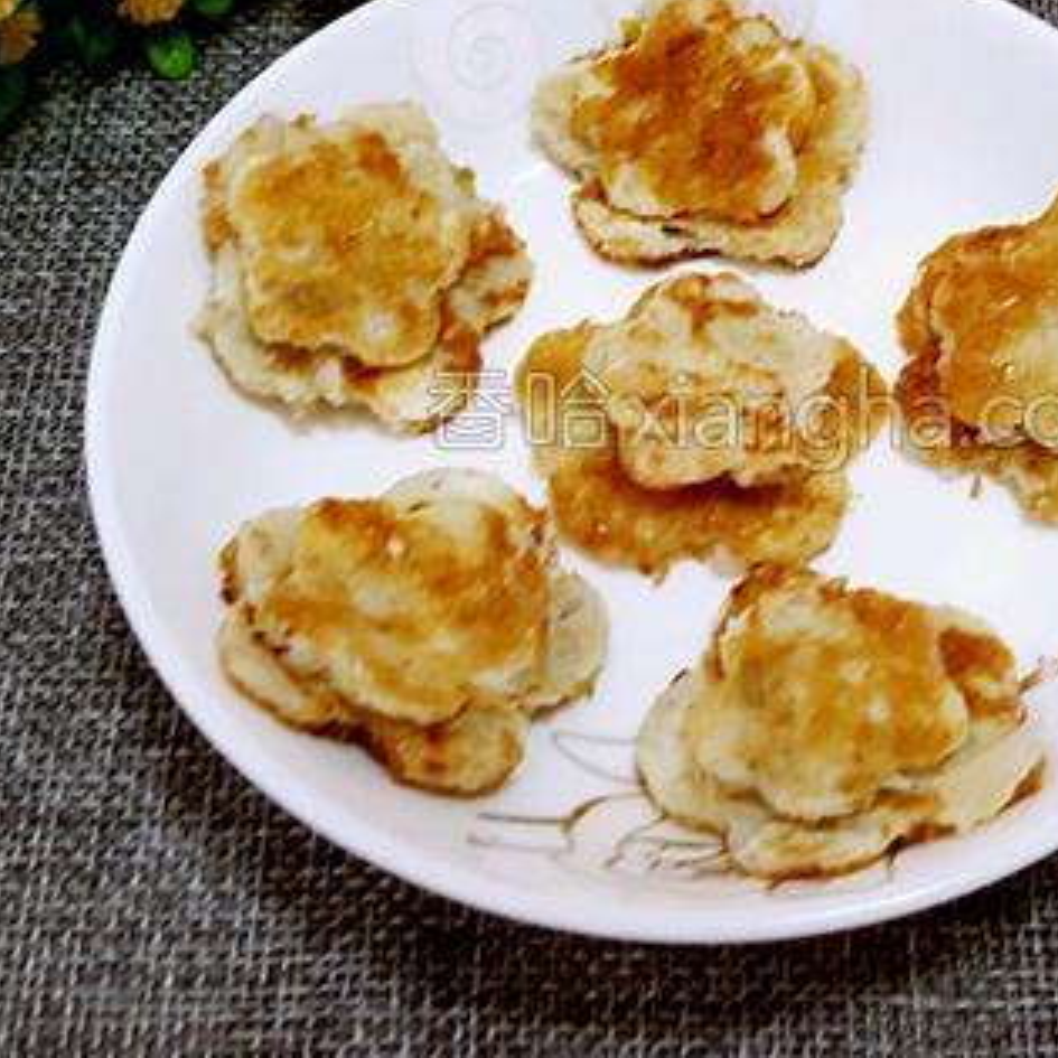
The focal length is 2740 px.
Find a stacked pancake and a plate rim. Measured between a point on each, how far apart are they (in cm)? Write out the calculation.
Stacked pancake: pixel (838, 727), depth ≈ 44.2 cm
Plate rim: pixel (696, 925), depth ≈ 42.2 cm
Gap across the image ≈ 3.6 cm
Depth gap = 44.2 − 42.2 = 2.0 cm
Straight-line distance = √(gap across the image² + depth gap²) = √(3.6² + 2.0²) = 4.1 cm
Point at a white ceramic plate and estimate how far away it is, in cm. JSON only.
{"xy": [895, 535], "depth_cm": 49.9}
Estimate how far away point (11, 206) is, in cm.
54.4
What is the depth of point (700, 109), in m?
0.520
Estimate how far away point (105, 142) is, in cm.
55.4
